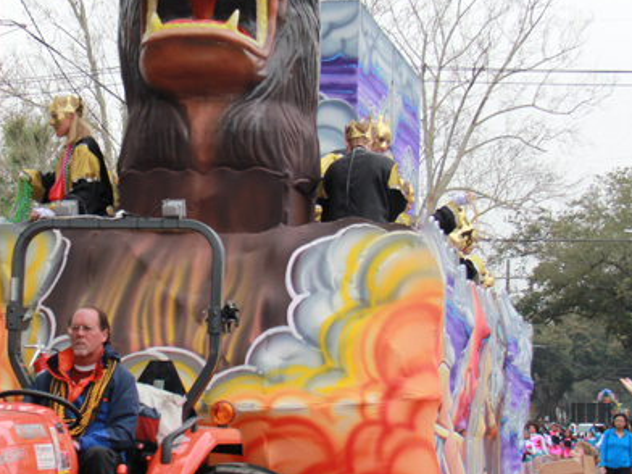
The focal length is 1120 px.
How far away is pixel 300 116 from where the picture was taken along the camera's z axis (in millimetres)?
7396

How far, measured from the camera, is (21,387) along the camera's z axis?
5042mm

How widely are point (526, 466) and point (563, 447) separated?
762 cm

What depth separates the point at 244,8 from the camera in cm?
700

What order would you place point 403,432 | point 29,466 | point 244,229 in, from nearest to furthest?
point 29,466 → point 403,432 → point 244,229

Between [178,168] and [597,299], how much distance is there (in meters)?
36.8

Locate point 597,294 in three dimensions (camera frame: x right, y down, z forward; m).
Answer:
(9.98, 2.10, 42.06)

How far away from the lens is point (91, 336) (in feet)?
15.9

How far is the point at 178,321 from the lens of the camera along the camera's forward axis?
6270 millimetres

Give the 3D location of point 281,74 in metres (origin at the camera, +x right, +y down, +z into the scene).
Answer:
(-0.23, -1.02, 7.20)

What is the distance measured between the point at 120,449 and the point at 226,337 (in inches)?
59.8

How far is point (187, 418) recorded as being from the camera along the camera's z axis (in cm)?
506

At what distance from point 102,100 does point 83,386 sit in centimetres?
2042

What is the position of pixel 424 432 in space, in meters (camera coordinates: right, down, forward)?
(0.55, 1.01, 5.86)

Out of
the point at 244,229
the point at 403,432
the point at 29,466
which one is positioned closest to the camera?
the point at 29,466

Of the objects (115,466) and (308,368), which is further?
(308,368)

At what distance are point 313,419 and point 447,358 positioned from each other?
114 cm

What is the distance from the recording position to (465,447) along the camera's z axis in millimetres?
7404

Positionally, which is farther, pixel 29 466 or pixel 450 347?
pixel 450 347

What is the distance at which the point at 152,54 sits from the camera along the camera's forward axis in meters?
6.80

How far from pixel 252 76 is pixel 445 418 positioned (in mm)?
2366

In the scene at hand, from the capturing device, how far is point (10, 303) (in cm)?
524

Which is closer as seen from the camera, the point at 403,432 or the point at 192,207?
the point at 403,432
